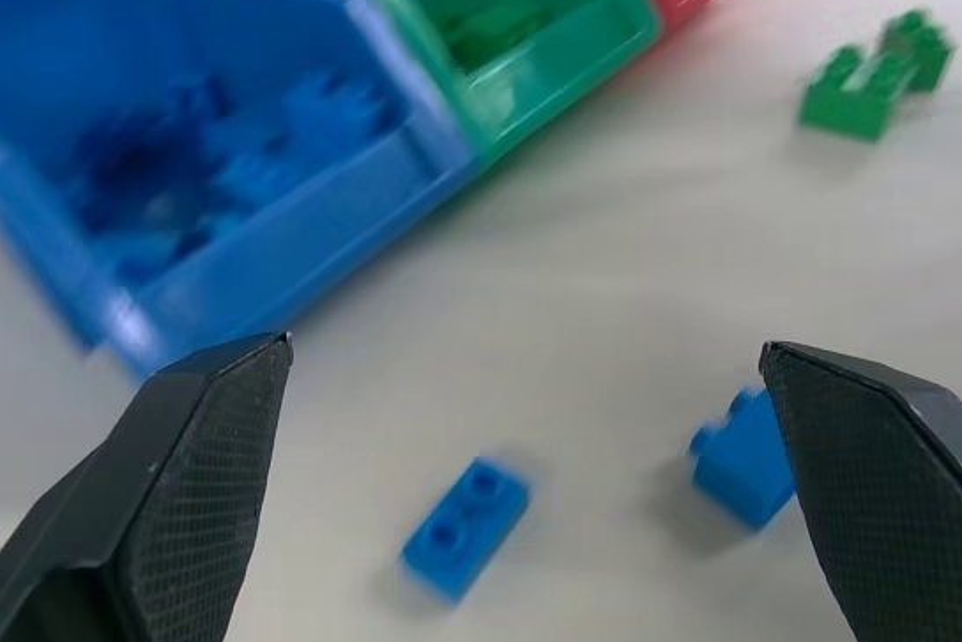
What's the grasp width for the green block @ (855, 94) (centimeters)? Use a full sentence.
The green block @ (855, 94) is approximately 3.2 cm in width.

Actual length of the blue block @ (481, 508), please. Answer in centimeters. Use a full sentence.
In real life, the blue block @ (481, 508) is about 3.1 cm long.

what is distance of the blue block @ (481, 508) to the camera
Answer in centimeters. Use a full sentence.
From where the picture was taken, the blue block @ (481, 508) is about 16.4 cm away.

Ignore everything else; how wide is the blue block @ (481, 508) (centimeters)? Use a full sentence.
The width of the blue block @ (481, 508) is 1.7 cm.

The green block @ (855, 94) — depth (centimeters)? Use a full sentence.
The green block @ (855, 94) is at a depth of 26.7 cm.

